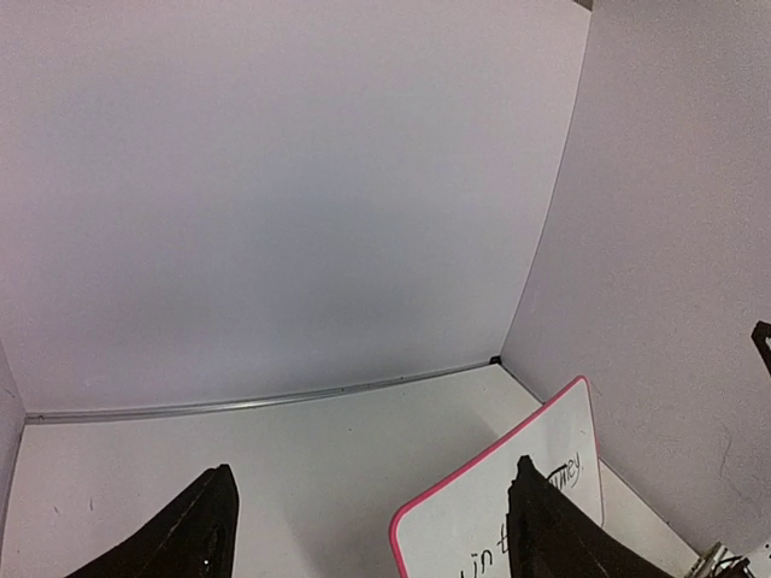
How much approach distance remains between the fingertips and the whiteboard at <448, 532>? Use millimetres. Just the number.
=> 148
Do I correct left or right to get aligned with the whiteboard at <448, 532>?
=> right
